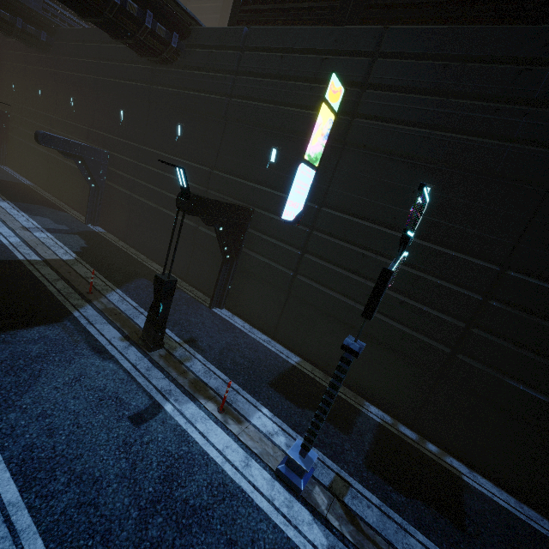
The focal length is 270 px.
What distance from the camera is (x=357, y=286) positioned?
32.4 ft

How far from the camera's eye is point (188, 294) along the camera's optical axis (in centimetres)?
1341

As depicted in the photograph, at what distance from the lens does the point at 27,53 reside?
76.6 ft

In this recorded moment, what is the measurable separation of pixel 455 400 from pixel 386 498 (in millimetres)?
3970

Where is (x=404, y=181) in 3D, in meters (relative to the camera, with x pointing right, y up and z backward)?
(4.29, 3.07, -9.06)

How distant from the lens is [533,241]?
7504mm

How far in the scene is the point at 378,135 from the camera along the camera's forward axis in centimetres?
918

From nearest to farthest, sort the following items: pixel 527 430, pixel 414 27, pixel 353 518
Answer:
pixel 353 518
pixel 527 430
pixel 414 27

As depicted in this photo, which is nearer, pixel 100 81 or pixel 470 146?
pixel 470 146

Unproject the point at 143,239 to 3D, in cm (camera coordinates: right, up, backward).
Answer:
(-789, 210, -1656)

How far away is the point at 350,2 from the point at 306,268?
31.9 feet

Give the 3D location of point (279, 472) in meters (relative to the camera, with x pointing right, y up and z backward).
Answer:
(0.11, -4.44, -6.17)

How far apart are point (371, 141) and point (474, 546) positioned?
1115cm

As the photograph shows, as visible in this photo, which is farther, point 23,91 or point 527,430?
point 23,91

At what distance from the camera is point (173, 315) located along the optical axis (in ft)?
36.7

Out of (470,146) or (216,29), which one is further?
(216,29)

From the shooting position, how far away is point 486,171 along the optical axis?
7.81 m

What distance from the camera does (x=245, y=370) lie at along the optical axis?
9383mm

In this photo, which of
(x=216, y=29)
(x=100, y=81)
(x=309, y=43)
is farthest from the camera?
(x=100, y=81)

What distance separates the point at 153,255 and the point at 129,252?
137 centimetres

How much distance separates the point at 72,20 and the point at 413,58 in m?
25.7

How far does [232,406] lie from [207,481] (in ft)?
7.21

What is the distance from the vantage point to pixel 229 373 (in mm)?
8938
